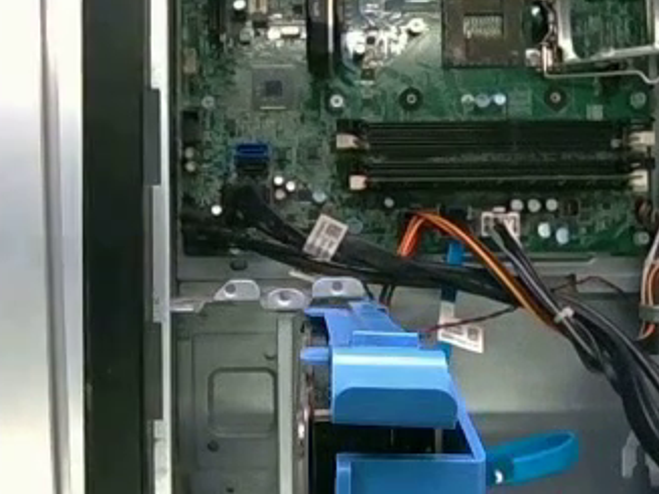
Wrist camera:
By my estimate, the surface at (357, 404) is 11.3cm from the camera.
The surface at (281, 295) appears at a camera distance of 27.2cm.
Going straight from the surface at (281, 295) to the surface at (385, 19) covers 20.2cm.
The camera's distance to the surface at (448, 79) is greater than its distance to the surface at (396, 390) by 30.3cm.
Measured from the camera, the farther of the surface at (468, 426) and the surface at (385, 19) is the surface at (385, 19).
The distance between the camera and the surface at (587, 287) comes out to 42.0cm.
